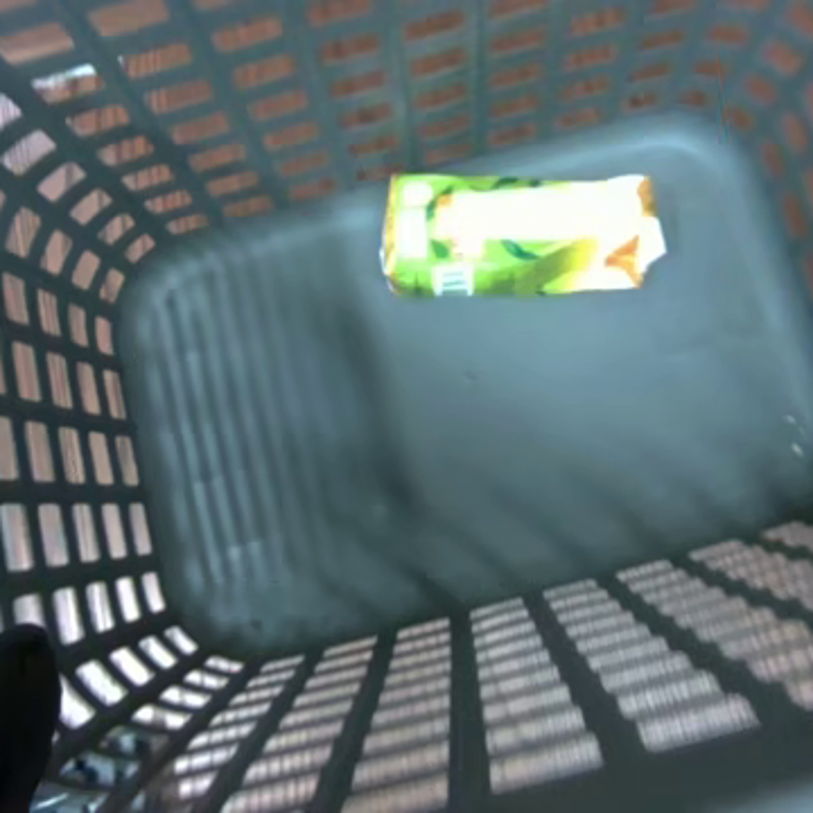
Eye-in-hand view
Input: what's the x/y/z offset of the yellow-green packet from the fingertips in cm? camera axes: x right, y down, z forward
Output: (2.8, -11.7, 26.1)
